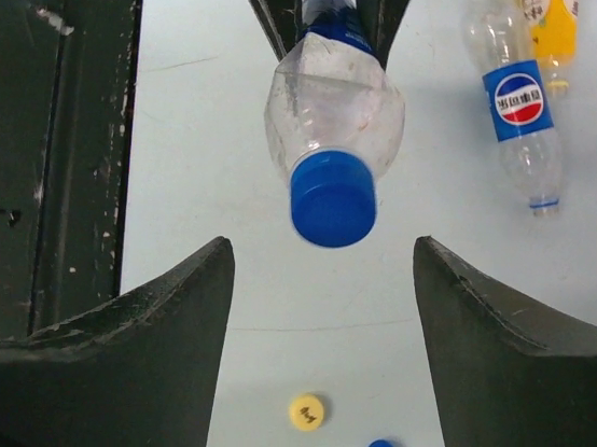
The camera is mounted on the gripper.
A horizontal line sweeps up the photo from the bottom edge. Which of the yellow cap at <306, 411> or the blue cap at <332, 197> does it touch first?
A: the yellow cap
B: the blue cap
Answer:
A: the yellow cap
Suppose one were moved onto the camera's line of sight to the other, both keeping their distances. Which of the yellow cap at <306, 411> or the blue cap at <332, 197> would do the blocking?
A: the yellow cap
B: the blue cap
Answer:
B: the blue cap
